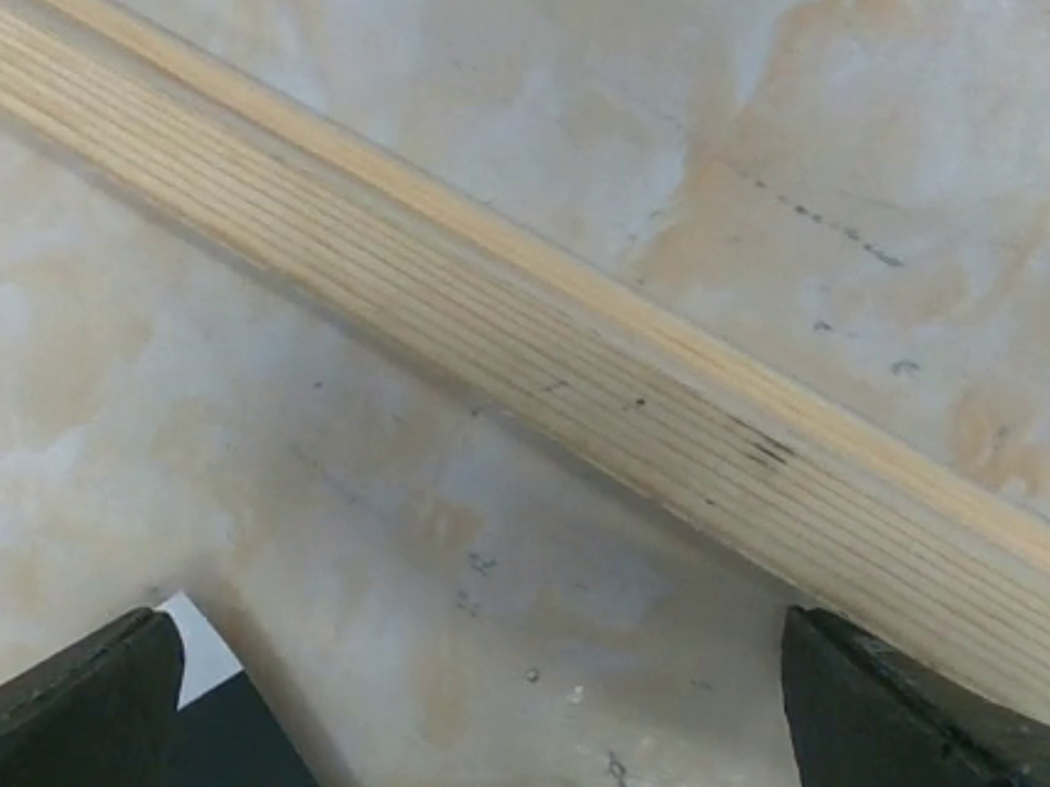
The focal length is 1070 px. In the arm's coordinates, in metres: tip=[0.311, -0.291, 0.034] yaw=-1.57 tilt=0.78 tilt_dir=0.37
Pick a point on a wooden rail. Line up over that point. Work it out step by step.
Wooden rail: pixel (603, 379)
Where the gripper would land: (514, 609)
Gap right in the image ≈ 0.014 m
Gap up in the image ≈ 0.035 m
Image right, in the arm's axes = (cos(yaw), sin(yaw)) = (cos(-1.57), sin(-1.57)) = (0.001, -1.000)
Image up, in the arm's axes = (-sin(yaw), cos(yaw)) = (1.000, 0.001)
Move = gap right × image right + gap up × image up = 0.014 × (0.001, -1.000) + 0.035 × (1.000, 0.001) = (0.035, -0.014) m
Target = tip + move = (0.311, -0.291) + (0.035, -0.014) = (0.346, -0.305) m
Length of the move = √(0.035² + (-0.014)²) = 0.038 m
Lined up to begin with (within 0.02 m)? 0.038 ≥ 0.02, so no
